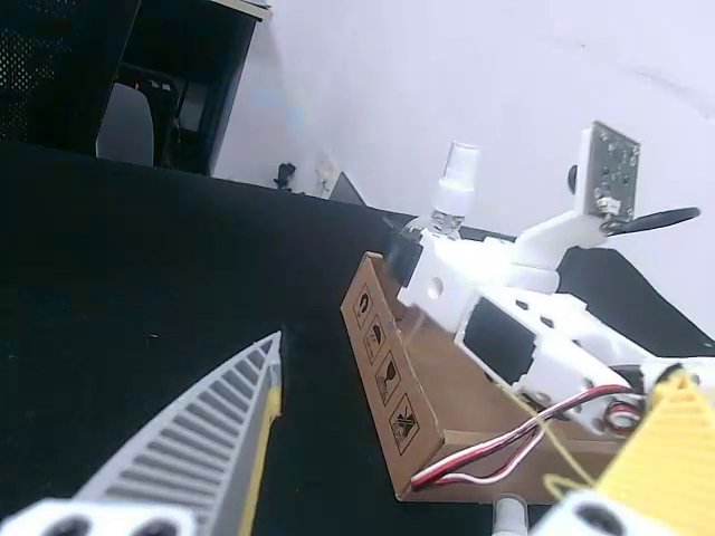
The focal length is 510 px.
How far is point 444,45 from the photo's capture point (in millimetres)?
1213

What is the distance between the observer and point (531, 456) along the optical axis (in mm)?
268

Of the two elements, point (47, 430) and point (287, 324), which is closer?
point (47, 430)

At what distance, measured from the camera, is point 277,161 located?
186.9 centimetres

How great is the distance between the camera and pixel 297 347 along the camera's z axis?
1.113 feet

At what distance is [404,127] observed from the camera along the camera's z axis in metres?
1.330

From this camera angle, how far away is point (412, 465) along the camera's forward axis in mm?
262

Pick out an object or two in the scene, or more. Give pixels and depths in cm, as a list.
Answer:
- capped bottle [456,185]: 33.4 cm
- box [392,379]: 30.1 cm

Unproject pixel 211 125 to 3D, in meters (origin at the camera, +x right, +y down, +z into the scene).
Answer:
(-0.471, -0.481, 1.800)

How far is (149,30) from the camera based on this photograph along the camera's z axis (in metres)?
1.611

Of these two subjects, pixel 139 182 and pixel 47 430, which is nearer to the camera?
pixel 47 430

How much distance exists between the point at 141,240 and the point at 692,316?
70.0cm

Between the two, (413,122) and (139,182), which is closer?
(139,182)

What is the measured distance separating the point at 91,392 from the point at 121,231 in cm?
15.0

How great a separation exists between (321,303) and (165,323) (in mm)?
121

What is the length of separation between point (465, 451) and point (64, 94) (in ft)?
1.502

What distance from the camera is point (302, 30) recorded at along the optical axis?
1.634 metres

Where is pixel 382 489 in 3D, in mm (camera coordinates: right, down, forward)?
(20, 122, 271)
